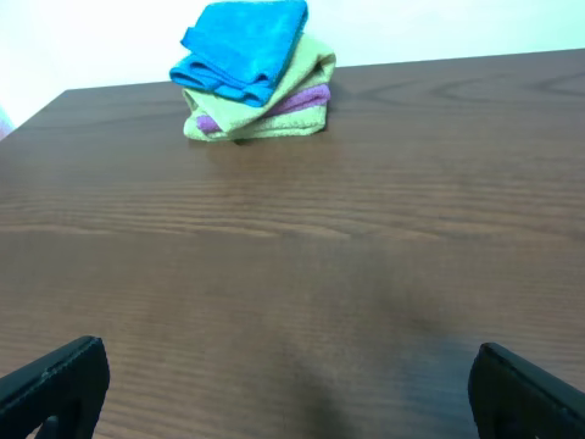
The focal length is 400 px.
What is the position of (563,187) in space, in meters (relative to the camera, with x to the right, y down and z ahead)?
(0.225, -0.027, 0.330)

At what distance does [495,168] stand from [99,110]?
54.7 centimetres

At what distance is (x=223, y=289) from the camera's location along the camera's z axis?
0.990ft

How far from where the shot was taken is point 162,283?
315 mm

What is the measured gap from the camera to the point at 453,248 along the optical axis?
0.299 meters

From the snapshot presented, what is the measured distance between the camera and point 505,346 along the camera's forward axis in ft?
0.778

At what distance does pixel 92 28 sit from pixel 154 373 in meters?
0.596

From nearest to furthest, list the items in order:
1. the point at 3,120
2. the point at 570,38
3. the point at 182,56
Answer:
the point at 570,38 < the point at 182,56 < the point at 3,120

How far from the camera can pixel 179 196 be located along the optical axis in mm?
398

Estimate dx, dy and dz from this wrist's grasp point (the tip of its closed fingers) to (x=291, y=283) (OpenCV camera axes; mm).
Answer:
(2, 14, 201)

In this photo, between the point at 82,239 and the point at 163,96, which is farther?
the point at 163,96

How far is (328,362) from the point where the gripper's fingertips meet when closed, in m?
0.163

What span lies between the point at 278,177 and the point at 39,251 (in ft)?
0.780

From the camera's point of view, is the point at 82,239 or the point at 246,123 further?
the point at 246,123

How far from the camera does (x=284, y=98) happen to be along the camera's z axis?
438mm

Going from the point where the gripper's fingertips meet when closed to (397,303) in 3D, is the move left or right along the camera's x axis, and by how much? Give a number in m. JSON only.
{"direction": "right", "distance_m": 0.074}

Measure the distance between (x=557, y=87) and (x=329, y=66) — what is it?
26.1cm

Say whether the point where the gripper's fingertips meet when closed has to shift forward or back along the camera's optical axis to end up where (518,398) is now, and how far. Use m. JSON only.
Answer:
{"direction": "back", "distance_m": 0.019}

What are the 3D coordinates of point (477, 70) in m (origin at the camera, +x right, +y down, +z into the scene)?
(0.238, -0.193, 0.512)

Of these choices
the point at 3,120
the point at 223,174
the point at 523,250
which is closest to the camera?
the point at 523,250

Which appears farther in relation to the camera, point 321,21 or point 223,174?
point 321,21

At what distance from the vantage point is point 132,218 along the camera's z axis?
0.384 meters

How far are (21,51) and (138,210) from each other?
0.507m

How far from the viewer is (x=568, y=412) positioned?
0.064m

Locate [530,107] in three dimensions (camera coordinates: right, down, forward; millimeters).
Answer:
(256, -120, 427)

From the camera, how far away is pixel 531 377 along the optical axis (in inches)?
2.94

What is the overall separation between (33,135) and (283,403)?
1.796ft
